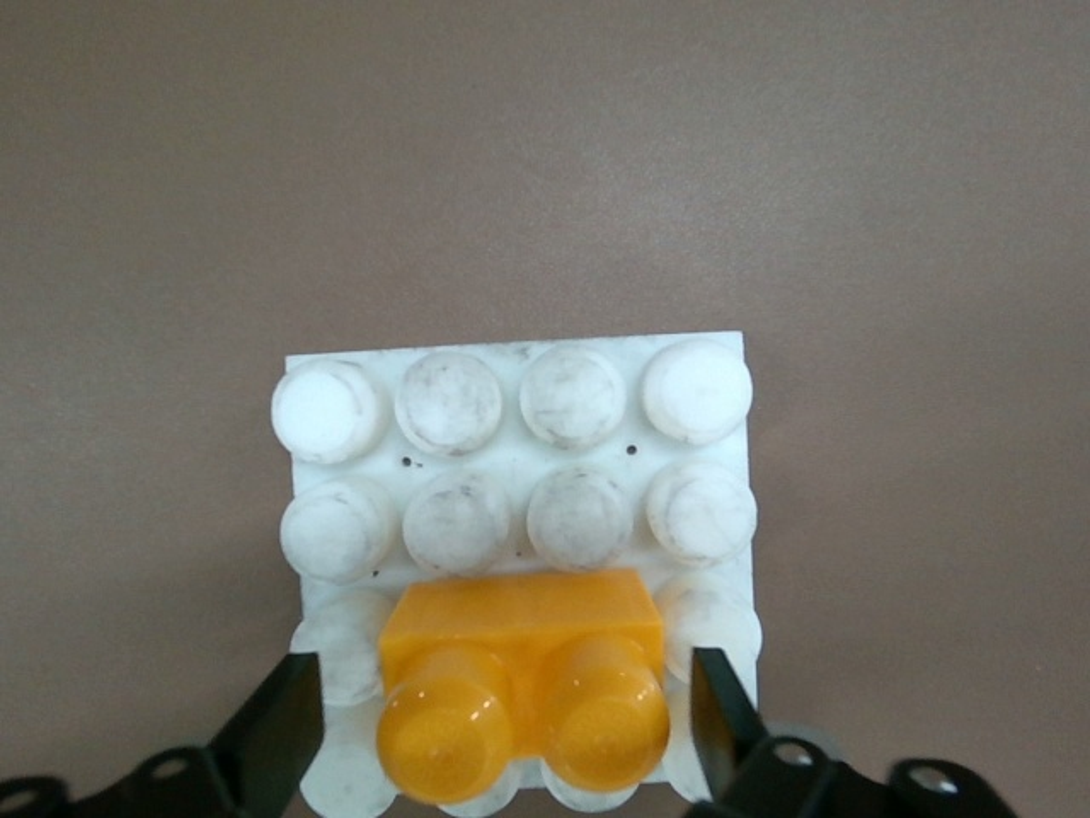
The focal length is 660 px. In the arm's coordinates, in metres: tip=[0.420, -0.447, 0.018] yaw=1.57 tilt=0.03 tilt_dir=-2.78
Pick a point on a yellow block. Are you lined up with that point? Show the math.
Yellow block: pixel (520, 684)
Spot straight below the gripper: (508, 666)
Error right in the picture ≈ 0.004 m
Error up in the picture ≈ 0.005 m, after correcting for the viewing angle (in raw pixels, the point is below the landing spot)
Picture right, in the arm's axes = (cos(yaw), sin(yaw)) = (cos(1.57), sin(1.57)) = (0.001, 1.000)
Picture up, in the arm's axes = (-sin(yaw), cos(yaw)) = (-1.000, 0.001)
Move = error right * picture right + error up * picture up = 0.004 * (0.001, 1.000) + 0.005 * (-1.000, 0.001) = (-0.005, 0.004) m
Target = tip + move = (0.420, -0.447) + (-0.005, 0.004) = (0.415, -0.443) m
Distance to move = sqrt((-0.005)^2 + 0.004^2) = 0.006 m
Lined up (within 0.02 m)? 0.006 < 0.02, so yes
